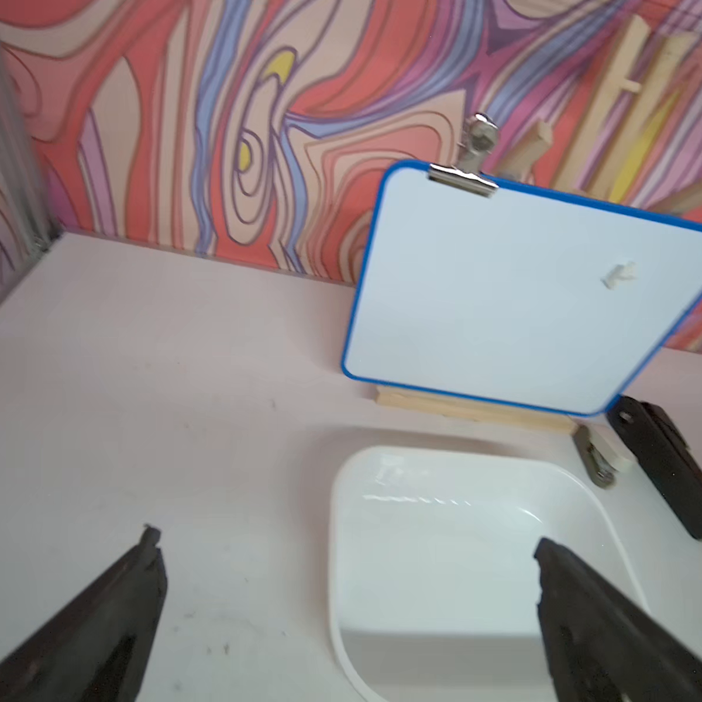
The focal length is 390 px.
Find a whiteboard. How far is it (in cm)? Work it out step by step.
Position in the image: (489, 313)
Opposite edges: (364, 265), (671, 331)
Size in the image = √((671 − 364)² + (331 − 265)²) = 314 px
Physical size ≈ 29.5 cm
Depth = focal length × physical size ÷ size in the image = 390 × 29.5 ÷ 314 = 36.6 cm
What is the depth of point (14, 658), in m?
0.062
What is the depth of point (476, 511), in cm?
37.7
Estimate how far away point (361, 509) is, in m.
0.357
